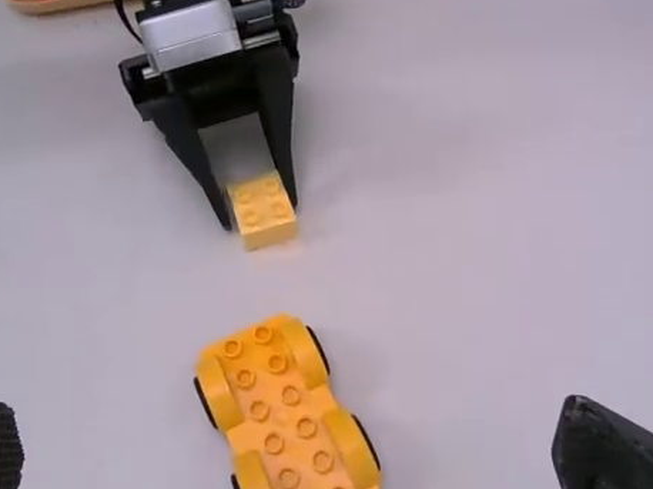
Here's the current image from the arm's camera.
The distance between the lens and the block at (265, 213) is 31.5 cm.
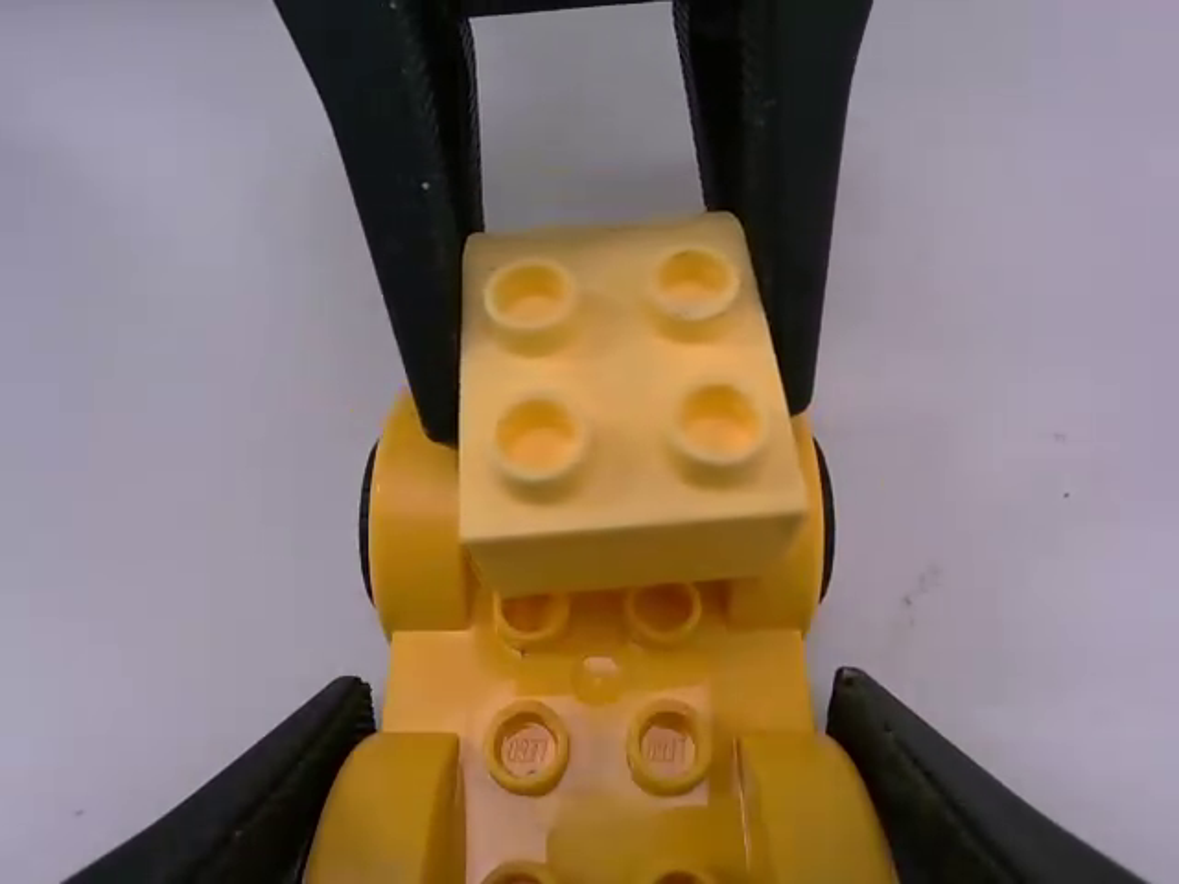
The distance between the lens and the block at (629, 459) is 7.0 cm.
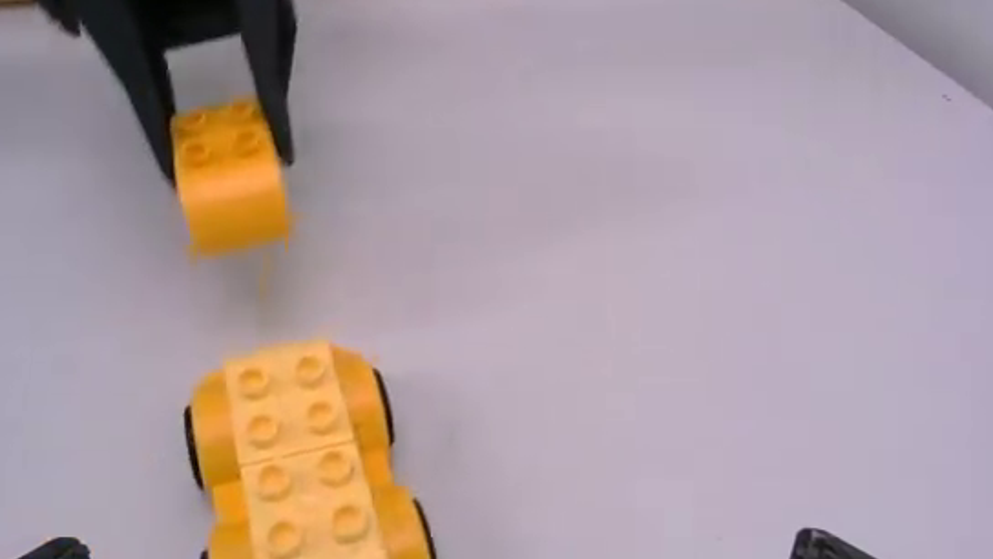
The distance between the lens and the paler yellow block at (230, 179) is 21.9 cm.
